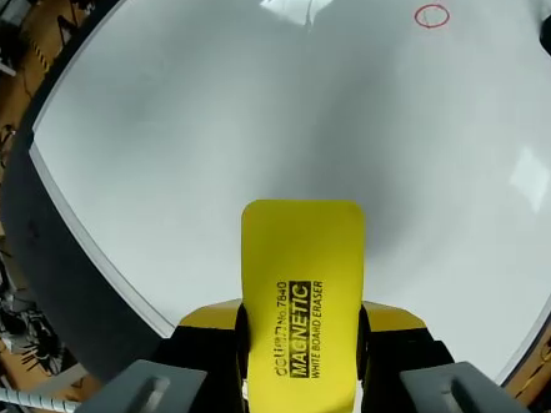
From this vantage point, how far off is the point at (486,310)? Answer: About 14.7 centimetres
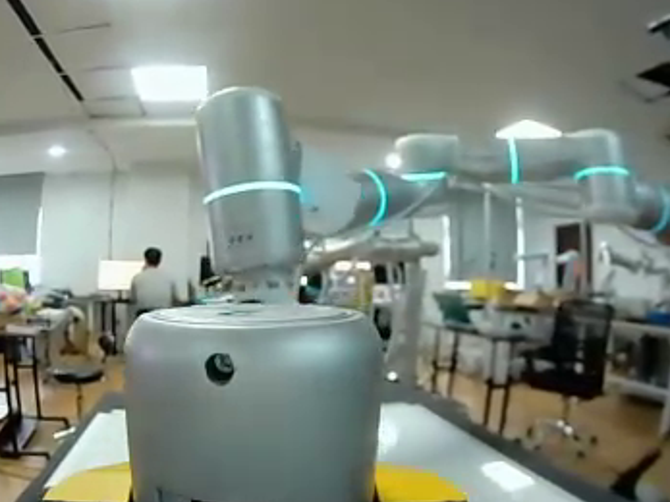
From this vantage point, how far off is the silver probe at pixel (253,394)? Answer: About 6.1 centimetres
